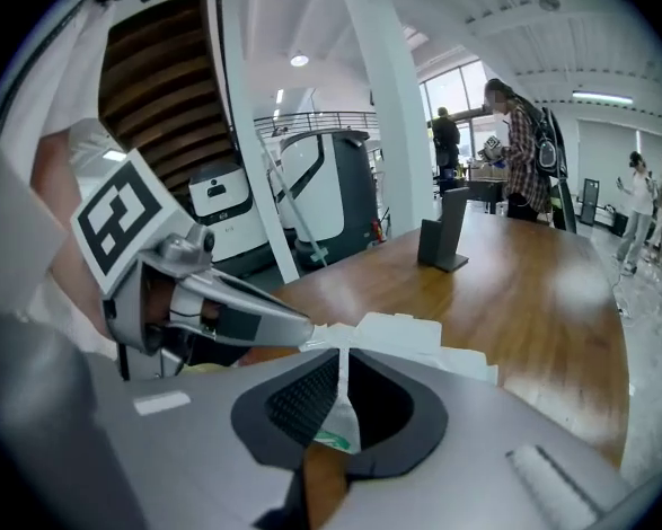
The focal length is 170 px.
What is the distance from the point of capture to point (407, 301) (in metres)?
0.262

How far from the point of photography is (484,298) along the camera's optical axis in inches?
8.39

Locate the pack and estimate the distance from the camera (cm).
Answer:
(402, 333), 16.1 cm

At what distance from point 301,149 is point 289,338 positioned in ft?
4.201

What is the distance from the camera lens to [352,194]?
4.001ft

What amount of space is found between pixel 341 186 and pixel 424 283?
42.69 inches

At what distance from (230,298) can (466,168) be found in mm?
2022

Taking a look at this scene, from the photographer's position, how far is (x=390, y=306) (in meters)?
0.263

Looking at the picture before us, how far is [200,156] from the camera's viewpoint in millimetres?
1689

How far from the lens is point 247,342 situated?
0.102 m

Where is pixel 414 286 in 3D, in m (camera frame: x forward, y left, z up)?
(0.289, -0.153, -0.041)

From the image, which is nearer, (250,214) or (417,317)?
(417,317)

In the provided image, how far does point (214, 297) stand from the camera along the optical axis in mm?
92

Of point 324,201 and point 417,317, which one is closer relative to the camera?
point 417,317

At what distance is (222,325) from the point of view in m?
0.093

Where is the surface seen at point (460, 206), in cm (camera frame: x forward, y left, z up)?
(27.1, -25.2, 11.5)

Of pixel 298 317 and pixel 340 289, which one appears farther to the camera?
pixel 340 289

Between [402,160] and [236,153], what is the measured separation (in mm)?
2243
